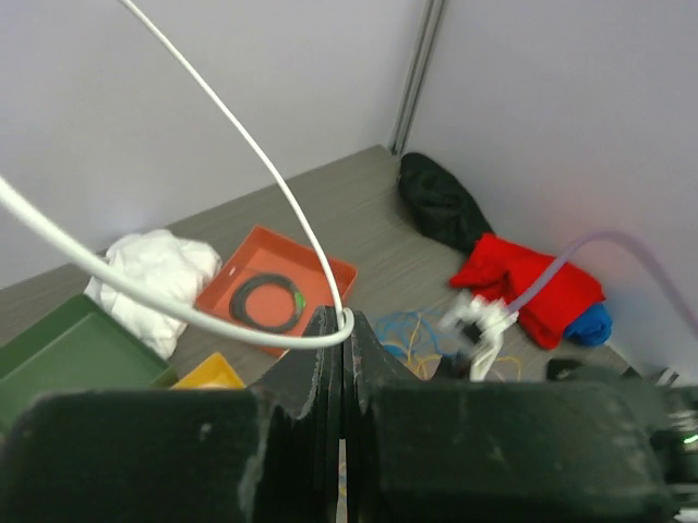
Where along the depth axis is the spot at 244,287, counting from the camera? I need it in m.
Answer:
Maybe 0.730 meters.
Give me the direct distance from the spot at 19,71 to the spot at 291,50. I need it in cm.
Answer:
Roughly 38.2 centimeters.
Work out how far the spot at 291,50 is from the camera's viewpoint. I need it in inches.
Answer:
About 27.9 inches.
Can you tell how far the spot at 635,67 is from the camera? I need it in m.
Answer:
Estimated at 0.606 meters.
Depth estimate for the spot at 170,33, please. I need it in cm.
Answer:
The depth is 57.2 centimeters.
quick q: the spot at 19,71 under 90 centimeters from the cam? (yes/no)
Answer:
yes
